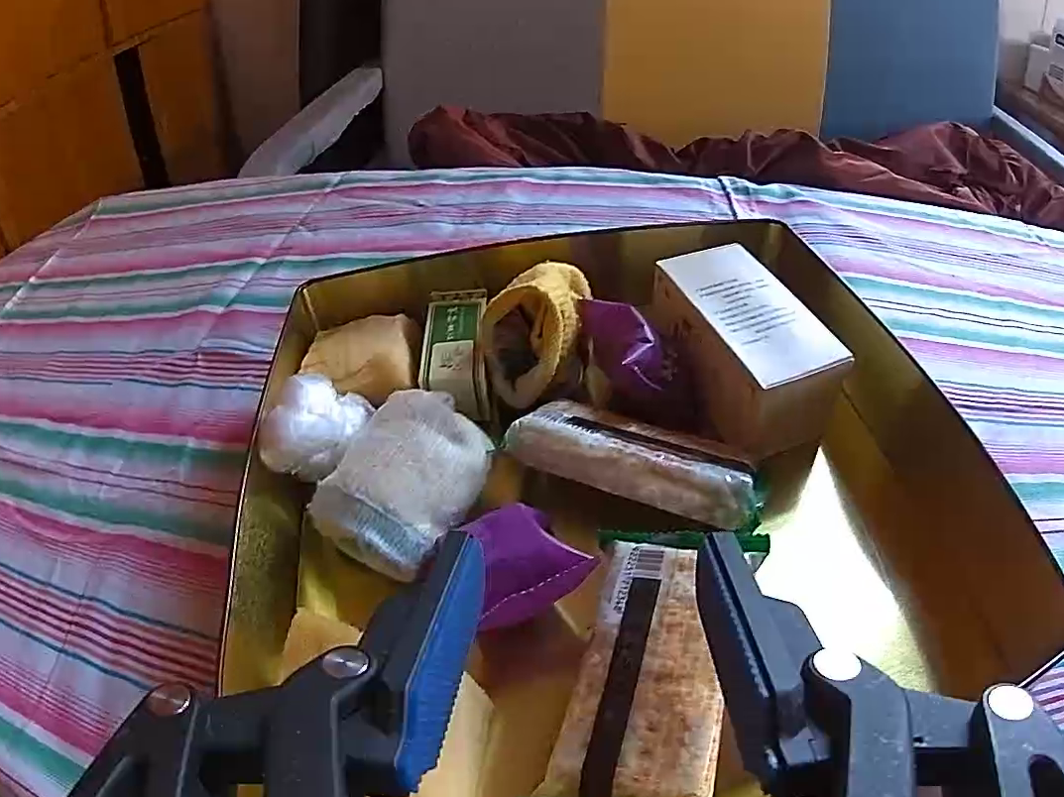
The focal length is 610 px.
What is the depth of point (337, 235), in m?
0.43
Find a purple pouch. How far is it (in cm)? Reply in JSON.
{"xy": [529, 570], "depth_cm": 18.6}
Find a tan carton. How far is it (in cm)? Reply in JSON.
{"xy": [752, 347], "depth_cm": 24.8}
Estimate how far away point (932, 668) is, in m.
0.19
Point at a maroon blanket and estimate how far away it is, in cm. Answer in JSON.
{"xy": [752, 154], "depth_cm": 52.1}
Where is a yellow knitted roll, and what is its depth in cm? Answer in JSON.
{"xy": [538, 327], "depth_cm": 26.4}
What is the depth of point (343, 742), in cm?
6.1
